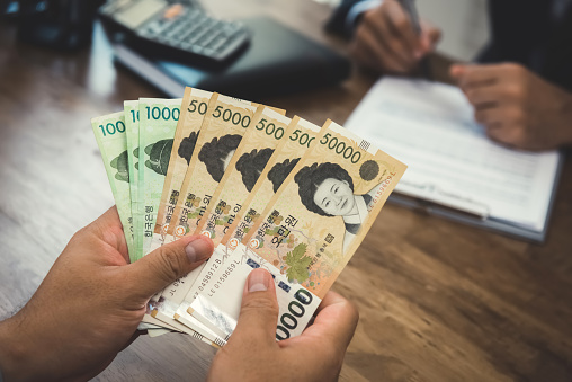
**How long is the south korean won banknote @ [202, 188] in reality?
a: 3.6 inches
b: 2.0 inches
c: 1.2 inches
d: 6.2 inches**
d: 6.2 inches

**The clipboard @ [456, 159] — depth?
a: 19.3 inches
b: 45.0 inches
c: 29.5 inches
d: 12.6 inches**
c: 29.5 inches

